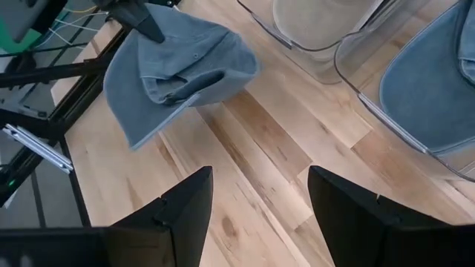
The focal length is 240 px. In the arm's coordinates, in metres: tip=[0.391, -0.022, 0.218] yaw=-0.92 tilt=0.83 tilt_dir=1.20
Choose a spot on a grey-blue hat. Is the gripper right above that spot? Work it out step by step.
Grey-blue hat: pixel (180, 73)
Where the gripper would land: (341, 199)
Gap right in the image: about -0.188 m
Gap up in the image: about 0.181 m
Image right, in the arm's axes = (cos(yaw), sin(yaw)) = (cos(-0.92), sin(-0.92)) = (0.606, -0.796)
Image up, in the arm's axes = (-sin(yaw), cos(yaw)) = (0.796, 0.606)
Move = gap right * image right + gap up * image up = -0.188 * (0.606, -0.796) + 0.181 * (0.796, 0.606) = (0.030, 0.259) m
Goal = tip + move = (0.391, -0.022) + (0.030, 0.259) = (0.421, 0.237) m
Length of the move = sqrt(0.030^2 + 0.259^2) = 0.261 m
Lined up (within 0.02 m)? 0.261 >= 0.02, so no
